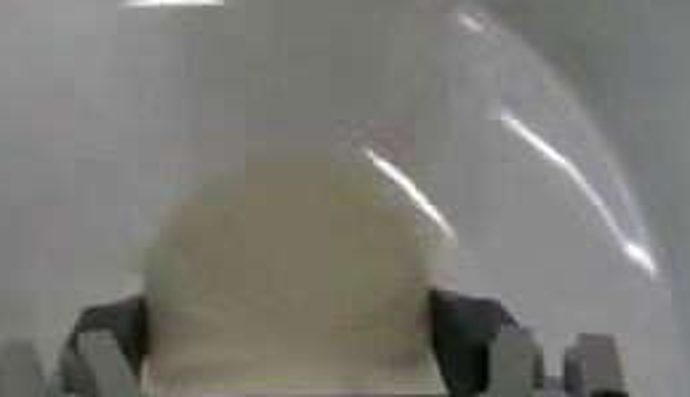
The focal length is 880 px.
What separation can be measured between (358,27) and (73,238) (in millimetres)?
104

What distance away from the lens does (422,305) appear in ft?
0.775

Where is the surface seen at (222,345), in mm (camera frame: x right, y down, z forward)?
(-32, 37, 227)

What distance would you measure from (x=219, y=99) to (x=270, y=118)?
0.054ft

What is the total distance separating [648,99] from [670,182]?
0.029 m

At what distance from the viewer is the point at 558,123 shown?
27.4 cm

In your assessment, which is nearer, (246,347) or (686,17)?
(246,347)

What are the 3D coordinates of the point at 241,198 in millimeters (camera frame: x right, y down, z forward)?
(-28, 0, 237)

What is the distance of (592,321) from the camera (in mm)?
294

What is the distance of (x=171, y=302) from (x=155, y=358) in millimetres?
15

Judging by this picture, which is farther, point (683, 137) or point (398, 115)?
point (683, 137)

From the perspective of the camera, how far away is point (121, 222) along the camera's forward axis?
0.836 ft

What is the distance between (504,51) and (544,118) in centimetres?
2.4

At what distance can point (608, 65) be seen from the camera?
301 millimetres

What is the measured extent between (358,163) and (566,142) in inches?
2.51

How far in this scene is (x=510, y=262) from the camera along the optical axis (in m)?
0.287

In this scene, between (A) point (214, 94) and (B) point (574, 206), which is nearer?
(A) point (214, 94)

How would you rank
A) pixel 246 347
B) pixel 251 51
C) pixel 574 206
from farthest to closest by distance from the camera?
pixel 574 206, pixel 251 51, pixel 246 347

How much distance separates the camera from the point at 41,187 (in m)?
0.247

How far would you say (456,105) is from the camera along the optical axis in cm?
27.0

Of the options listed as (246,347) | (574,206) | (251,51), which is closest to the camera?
(246,347)

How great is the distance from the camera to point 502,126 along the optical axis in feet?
0.898

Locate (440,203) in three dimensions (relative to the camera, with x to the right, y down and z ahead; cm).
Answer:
(2.9, 0.1, 27.9)
